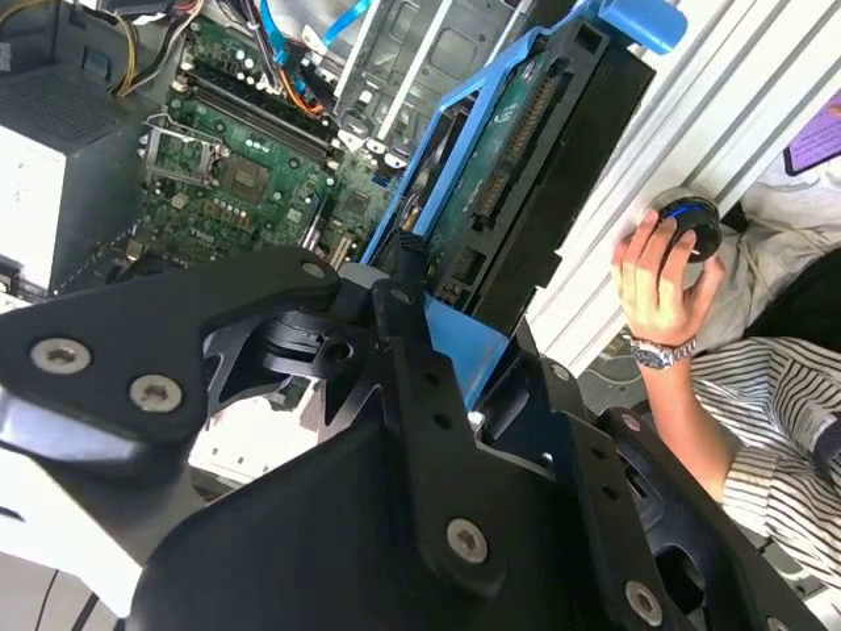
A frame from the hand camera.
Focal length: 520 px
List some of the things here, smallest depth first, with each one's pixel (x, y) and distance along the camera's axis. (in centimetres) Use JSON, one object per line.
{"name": "green motherboard", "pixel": [233, 167], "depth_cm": 51.0}
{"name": "silver wristwatch", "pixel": [648, 354], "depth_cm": 59.2}
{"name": "purple card", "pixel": [819, 141], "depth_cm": 61.9}

